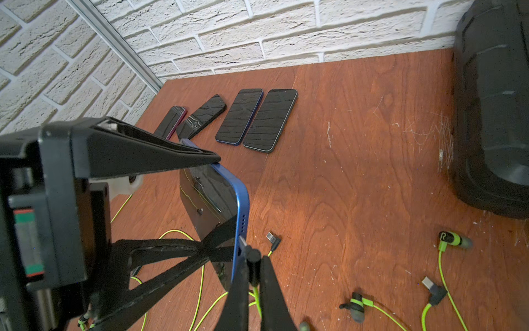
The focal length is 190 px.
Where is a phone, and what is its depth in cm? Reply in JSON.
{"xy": [235, 124], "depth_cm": 41.1}
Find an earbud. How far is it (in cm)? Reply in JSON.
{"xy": [449, 237], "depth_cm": 18.9}
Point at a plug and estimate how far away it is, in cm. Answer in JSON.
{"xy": [438, 291], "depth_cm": 18.0}
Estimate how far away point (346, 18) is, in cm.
33.5
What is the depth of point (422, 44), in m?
0.321
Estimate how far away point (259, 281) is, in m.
0.076
